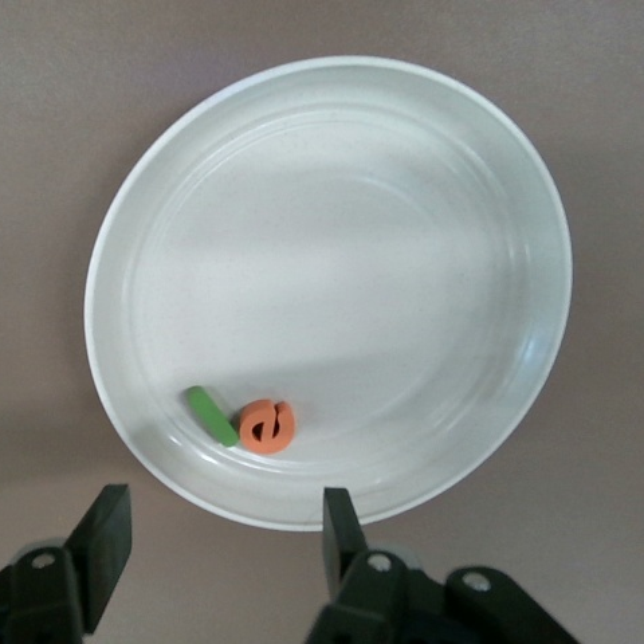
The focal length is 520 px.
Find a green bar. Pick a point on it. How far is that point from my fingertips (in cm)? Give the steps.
Where the fingertips would meet: at (229, 513), depth ≈ 16.4 cm
Green bar: at (208, 412), depth ≈ 23.0 cm
Ahead = object depth - fingertip depth = 23.0 - 16.4 = 6.6 cm
Right of the fingertips ≈ -1.3 cm
Down from the fingertips ≈ -2.1 cm
Total distance = √(ahead² + right² + down²) = √(6.6² + (-1.3)² + (-2.1)²) = 7.0 cm
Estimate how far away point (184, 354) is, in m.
0.225
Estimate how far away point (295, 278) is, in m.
0.221
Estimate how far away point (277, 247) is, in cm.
21.5
